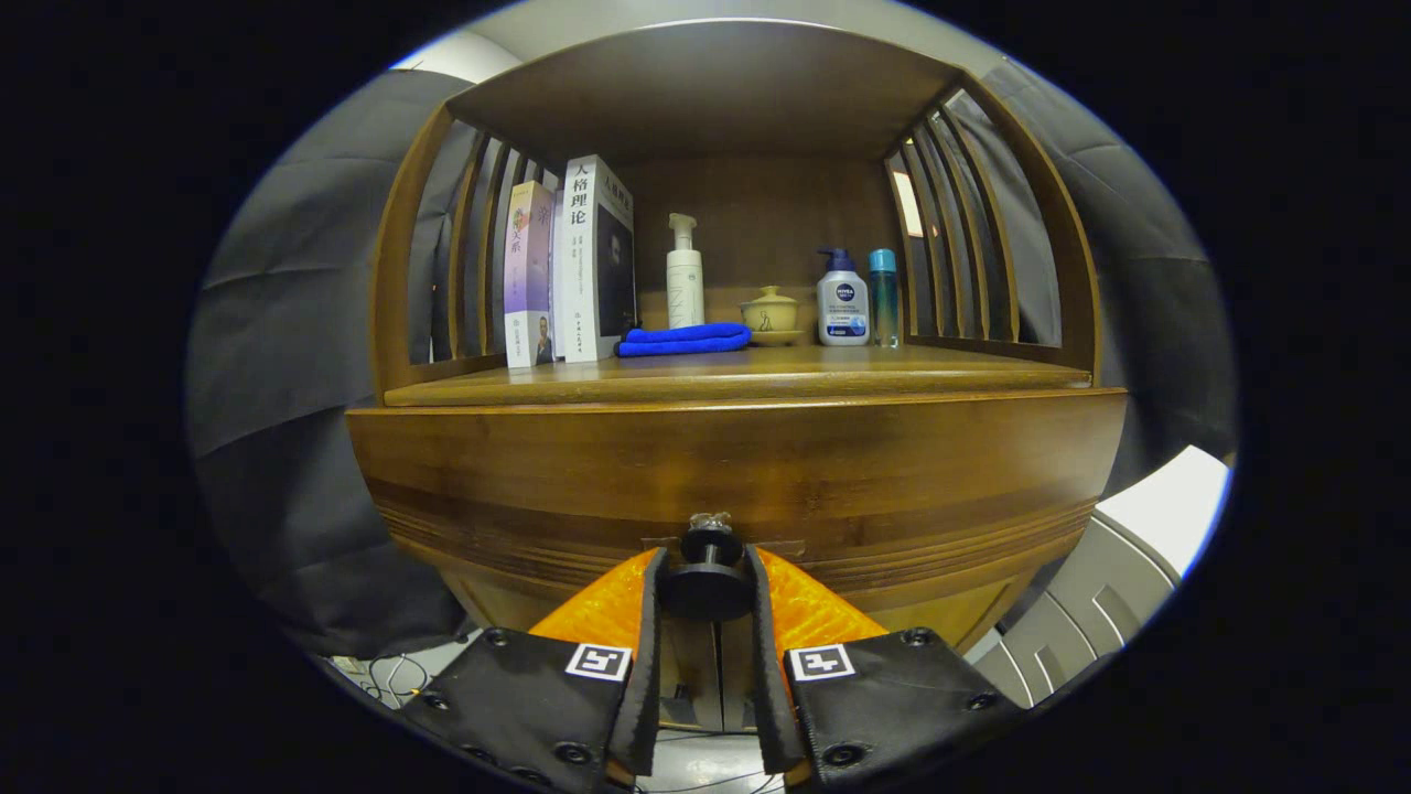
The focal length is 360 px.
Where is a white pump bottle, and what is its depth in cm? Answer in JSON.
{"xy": [684, 260], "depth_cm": 39.0}
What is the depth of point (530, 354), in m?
0.326
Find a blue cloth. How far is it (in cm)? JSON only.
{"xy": [712, 338], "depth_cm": 35.8}
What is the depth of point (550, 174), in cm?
41.7
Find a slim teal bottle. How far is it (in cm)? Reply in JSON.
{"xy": [879, 260], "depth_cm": 37.8}
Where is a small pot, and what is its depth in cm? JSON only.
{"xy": [772, 312], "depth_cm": 40.3}
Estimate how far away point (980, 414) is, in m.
0.140
